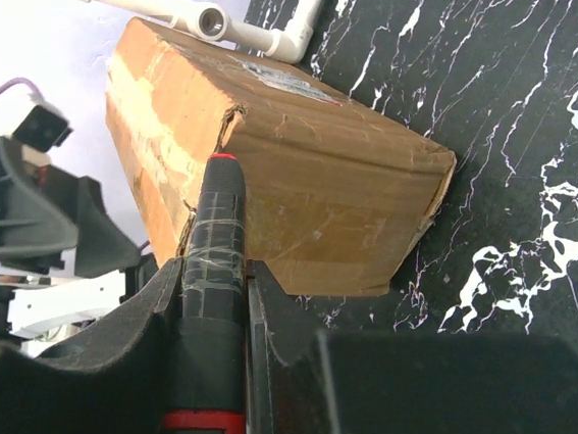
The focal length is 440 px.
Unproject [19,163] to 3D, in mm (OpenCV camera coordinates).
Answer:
(-213, -42, 326)

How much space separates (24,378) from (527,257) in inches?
13.11

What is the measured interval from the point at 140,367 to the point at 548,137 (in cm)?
32.2

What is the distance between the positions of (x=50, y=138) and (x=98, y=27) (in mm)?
379

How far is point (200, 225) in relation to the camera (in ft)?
0.45

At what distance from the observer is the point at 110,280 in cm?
57.5

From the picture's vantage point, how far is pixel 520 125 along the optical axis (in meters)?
0.33

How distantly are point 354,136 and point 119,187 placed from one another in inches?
26.02

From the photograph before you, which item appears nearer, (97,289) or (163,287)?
(163,287)

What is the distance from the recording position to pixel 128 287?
0.57m

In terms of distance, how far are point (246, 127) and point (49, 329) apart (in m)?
0.54

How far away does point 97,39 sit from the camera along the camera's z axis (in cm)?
69.3

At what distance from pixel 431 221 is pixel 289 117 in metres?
0.17

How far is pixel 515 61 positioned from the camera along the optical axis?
0.34 metres

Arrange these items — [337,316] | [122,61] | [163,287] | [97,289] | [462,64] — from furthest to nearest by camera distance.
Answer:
[97,289], [337,316], [122,61], [462,64], [163,287]

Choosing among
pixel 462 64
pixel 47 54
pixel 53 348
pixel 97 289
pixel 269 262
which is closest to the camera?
pixel 53 348

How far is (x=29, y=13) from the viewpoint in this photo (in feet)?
2.08

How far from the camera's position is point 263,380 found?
81 mm

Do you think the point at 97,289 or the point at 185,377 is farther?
the point at 97,289

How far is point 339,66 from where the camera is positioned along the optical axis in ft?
1.67

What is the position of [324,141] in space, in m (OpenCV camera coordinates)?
(0.020, -0.045, 0.268)

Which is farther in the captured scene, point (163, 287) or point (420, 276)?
point (420, 276)

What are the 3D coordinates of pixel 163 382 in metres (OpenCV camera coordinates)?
(-0.026, 0.035, 0.090)
